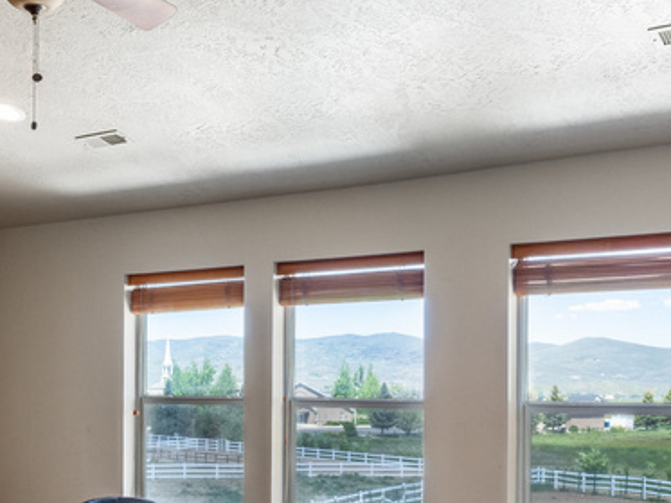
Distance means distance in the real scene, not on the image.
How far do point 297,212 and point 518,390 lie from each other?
150 centimetres

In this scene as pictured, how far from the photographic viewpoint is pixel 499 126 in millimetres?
4289

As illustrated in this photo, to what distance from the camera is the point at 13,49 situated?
155 inches

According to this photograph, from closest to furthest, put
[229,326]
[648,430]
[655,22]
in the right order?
1. [655,22]
2. [648,430]
3. [229,326]

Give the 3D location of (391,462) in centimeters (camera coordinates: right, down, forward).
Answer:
(28, 110, 491)

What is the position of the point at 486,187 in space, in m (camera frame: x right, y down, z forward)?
(0.69, -0.29, 4.73)

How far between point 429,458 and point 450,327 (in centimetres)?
65

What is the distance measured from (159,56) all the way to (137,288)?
2121mm

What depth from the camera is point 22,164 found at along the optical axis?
16.9 feet

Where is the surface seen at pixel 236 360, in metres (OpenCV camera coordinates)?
(-0.58, 0.63, 5.39)

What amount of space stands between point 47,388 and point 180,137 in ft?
7.25

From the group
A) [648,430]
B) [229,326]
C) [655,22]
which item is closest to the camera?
[655,22]

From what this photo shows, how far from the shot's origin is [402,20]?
11.6 feet

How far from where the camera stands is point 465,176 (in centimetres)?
480

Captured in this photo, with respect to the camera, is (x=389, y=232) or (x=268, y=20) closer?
(x=268, y=20)

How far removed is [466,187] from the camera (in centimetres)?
478

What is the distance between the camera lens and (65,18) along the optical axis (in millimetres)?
3672

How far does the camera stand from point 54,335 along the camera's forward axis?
19.4ft

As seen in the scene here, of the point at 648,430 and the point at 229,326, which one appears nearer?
the point at 648,430

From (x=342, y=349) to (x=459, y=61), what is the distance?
73.9 inches

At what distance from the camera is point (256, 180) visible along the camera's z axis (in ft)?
16.7

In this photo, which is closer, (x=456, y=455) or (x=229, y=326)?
(x=456, y=455)

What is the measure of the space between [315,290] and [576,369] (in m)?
1.41
